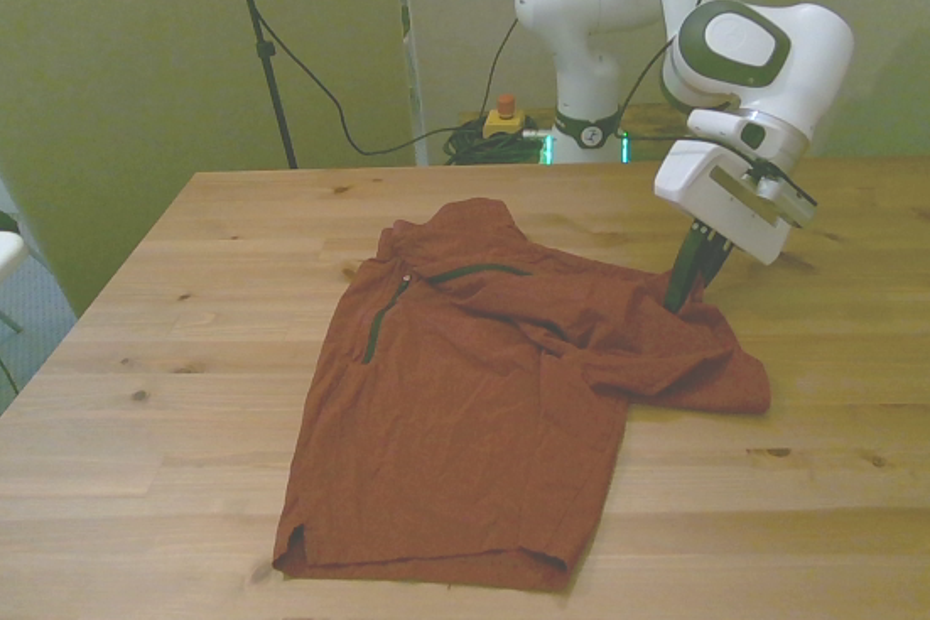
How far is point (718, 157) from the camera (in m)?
0.638
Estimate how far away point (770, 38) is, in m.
0.647
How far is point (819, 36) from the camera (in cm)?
65.3
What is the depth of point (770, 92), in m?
0.660
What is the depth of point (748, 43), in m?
0.648
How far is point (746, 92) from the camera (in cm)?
67.1
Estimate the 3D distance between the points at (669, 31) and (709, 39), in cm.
14.8
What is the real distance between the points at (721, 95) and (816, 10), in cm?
12.0
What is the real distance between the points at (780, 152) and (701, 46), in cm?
13.2
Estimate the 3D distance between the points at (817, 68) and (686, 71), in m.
0.125
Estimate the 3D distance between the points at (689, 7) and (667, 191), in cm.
27.6
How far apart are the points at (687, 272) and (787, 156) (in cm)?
15.2
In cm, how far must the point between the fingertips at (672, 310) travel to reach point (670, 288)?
2.5
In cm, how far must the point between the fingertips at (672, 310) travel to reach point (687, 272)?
4.7
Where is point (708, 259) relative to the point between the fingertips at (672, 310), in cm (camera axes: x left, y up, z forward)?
-3.7, 5.4, -0.3
